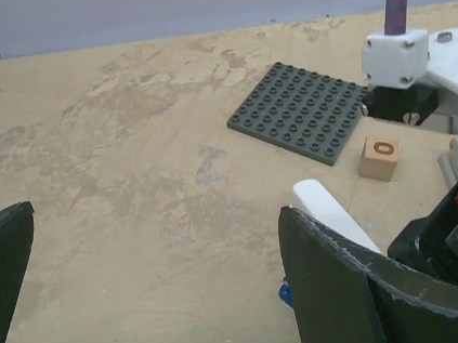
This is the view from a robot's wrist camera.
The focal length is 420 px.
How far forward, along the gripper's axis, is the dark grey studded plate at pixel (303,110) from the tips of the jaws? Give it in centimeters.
27.1 cm
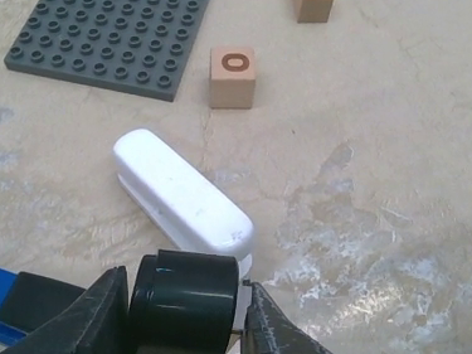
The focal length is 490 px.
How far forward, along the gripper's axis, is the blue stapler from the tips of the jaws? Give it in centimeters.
3.8 cm
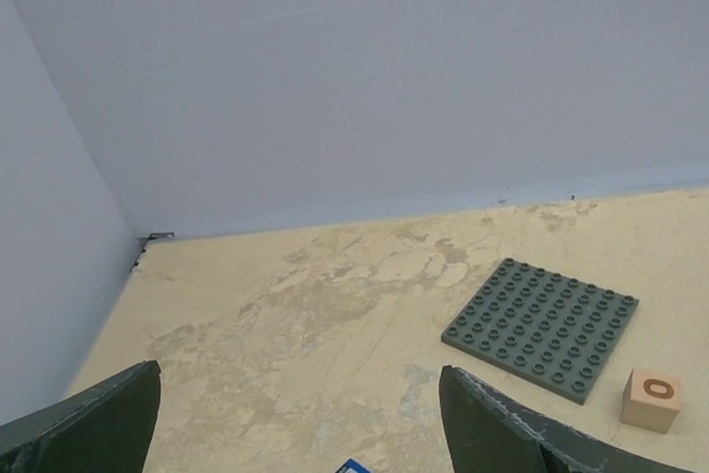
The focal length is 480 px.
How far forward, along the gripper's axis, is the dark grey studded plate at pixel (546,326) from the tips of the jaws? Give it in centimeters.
18.1 cm
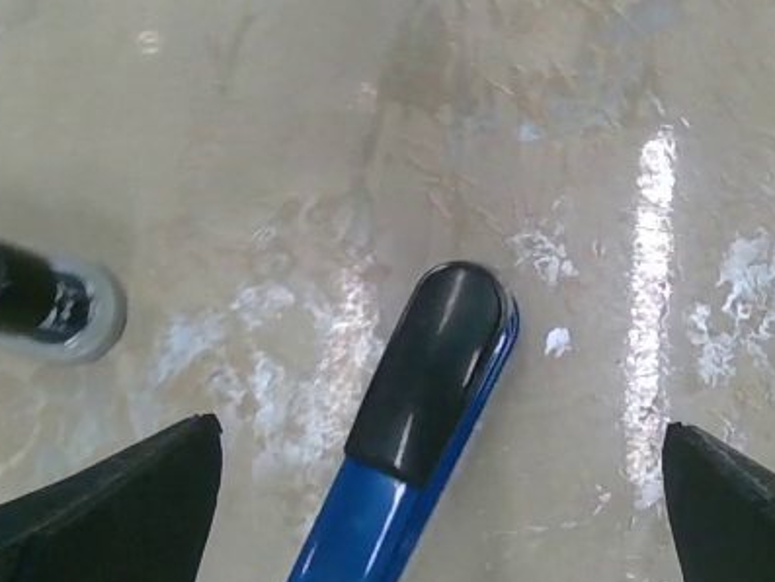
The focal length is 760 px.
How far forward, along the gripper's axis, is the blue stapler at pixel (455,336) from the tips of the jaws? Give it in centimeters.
5.5 cm
